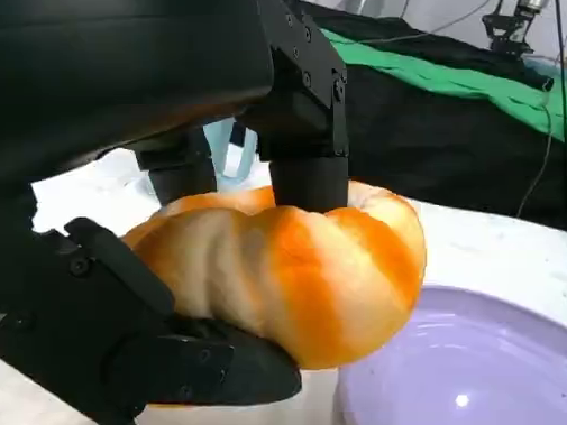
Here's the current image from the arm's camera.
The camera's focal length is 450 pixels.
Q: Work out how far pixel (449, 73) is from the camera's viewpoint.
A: 72.7 centimetres
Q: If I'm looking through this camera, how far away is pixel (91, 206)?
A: 33.8 centimetres
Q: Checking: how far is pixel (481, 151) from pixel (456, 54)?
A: 37.6 centimetres
